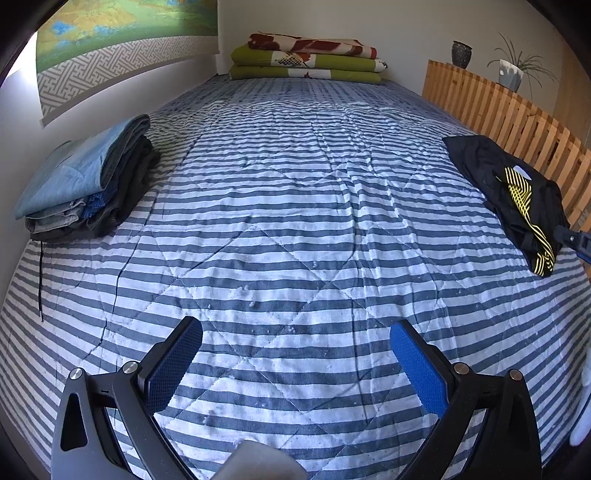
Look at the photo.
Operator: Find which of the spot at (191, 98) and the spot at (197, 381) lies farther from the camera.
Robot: The spot at (191, 98).
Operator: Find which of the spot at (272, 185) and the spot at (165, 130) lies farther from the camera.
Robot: The spot at (165, 130).
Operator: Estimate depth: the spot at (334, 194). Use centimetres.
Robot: Approximately 28.2 cm.
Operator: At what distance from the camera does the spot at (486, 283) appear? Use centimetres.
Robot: Approximately 20.2 cm.
